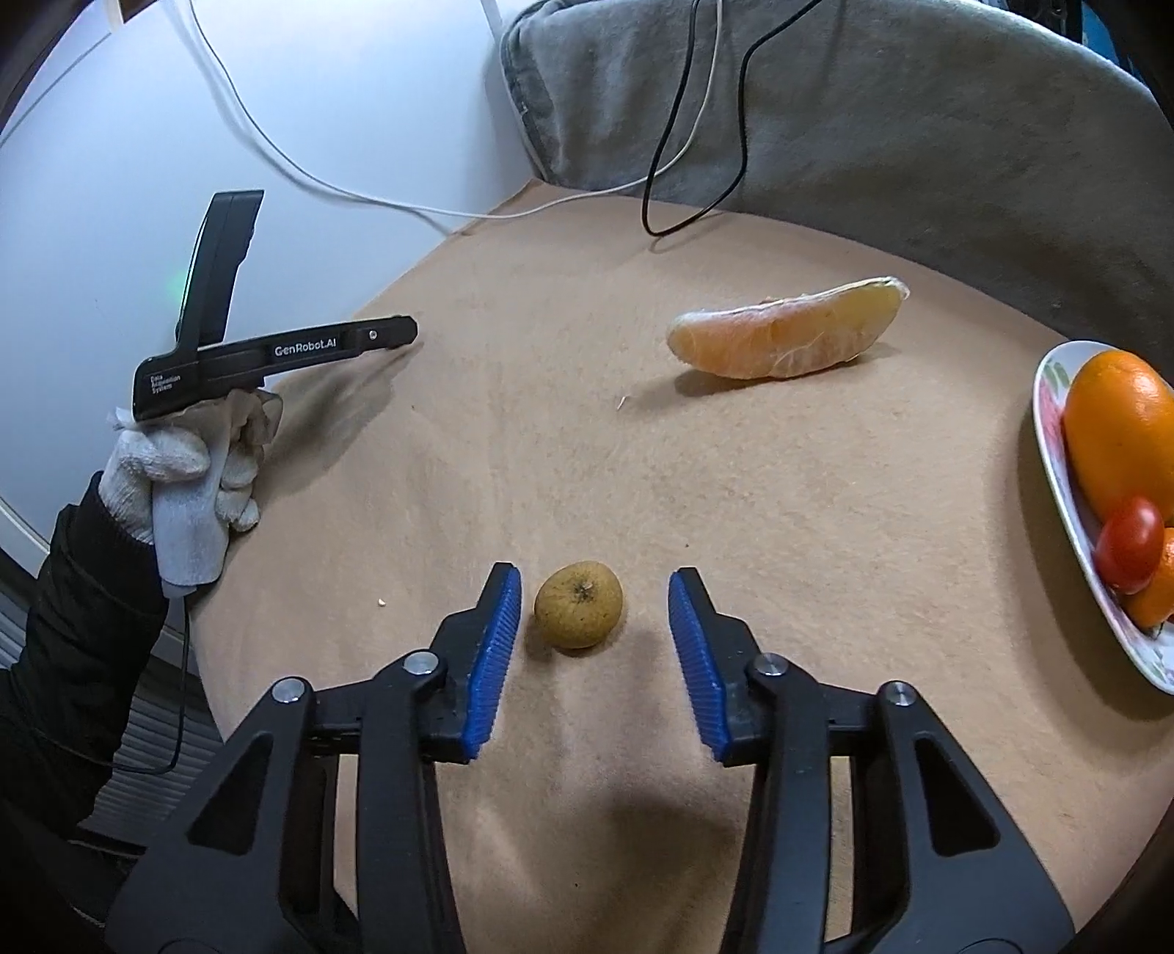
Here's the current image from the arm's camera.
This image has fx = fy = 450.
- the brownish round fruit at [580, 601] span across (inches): 1.1
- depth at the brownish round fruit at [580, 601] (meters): 0.124
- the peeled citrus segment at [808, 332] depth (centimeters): 17.1
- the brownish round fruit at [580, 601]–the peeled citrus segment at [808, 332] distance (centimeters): 14.2
